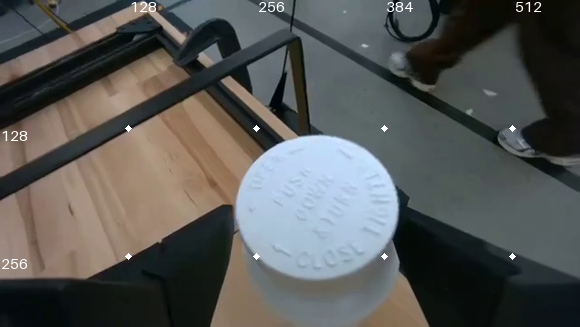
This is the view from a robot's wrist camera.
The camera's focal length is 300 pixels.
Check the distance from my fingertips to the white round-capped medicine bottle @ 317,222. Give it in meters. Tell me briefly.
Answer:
The straight-line distance between the gripper tips and the white round-capped medicine bottle @ 317,222 is 0.02m.
